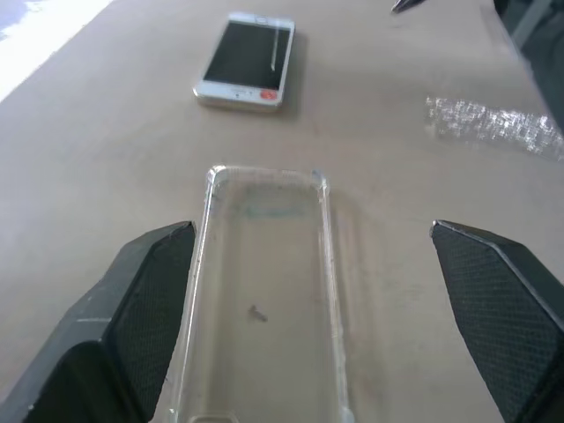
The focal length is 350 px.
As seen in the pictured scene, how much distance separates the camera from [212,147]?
0.190 metres

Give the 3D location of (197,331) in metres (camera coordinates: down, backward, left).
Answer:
(0.045, -0.130, 0.032)

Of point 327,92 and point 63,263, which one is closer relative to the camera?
point 63,263

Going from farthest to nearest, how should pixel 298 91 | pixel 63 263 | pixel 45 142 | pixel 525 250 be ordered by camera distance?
pixel 298 91 → pixel 45 142 → pixel 63 263 → pixel 525 250

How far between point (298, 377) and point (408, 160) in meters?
0.136

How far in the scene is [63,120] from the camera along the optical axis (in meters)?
0.191

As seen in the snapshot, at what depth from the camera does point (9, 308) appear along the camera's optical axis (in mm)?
126

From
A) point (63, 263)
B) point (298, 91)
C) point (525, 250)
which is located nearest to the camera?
point (525, 250)

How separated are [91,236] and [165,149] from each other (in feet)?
0.200

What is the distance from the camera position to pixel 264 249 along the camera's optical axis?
15.5 centimetres

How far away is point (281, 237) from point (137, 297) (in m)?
0.100

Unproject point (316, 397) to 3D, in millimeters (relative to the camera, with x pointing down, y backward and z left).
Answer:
(65, -121, -12)

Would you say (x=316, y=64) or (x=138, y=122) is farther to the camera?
(x=316, y=64)

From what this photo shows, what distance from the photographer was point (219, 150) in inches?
7.48

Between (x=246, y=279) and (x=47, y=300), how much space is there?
0.248 ft

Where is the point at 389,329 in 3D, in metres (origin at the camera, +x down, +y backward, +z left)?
(0.047, -0.139, -0.043)

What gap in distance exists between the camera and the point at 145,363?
0.216 feet

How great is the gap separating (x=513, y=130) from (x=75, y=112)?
0.896 ft

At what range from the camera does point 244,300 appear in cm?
14.0

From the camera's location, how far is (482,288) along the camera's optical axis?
75 millimetres

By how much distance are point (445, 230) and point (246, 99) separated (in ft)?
0.512

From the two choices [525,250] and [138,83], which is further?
[138,83]

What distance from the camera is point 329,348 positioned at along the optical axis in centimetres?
13.2
